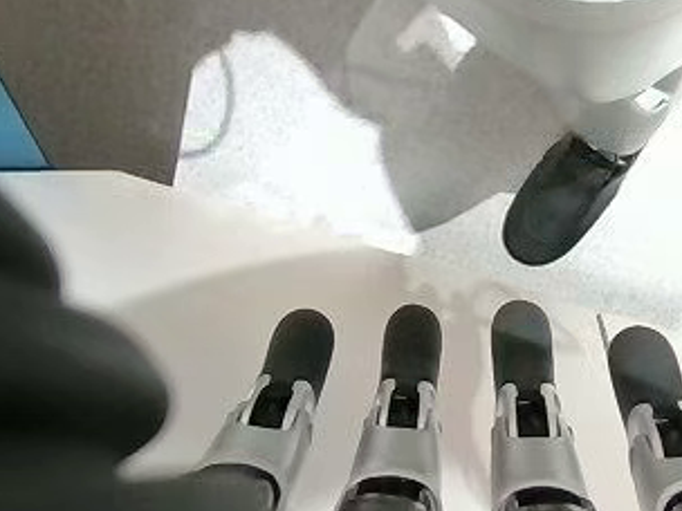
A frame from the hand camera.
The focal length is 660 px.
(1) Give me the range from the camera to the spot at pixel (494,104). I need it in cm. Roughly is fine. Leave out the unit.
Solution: 56
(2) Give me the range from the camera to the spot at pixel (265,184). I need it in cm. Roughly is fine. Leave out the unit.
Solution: 63
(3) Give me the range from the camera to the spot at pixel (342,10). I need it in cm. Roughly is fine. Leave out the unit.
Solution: 60
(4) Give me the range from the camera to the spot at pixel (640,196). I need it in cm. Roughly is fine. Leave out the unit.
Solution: 55
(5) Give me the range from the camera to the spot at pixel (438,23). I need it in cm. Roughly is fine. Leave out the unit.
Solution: 57
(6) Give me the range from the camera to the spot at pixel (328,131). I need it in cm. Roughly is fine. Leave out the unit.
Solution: 61
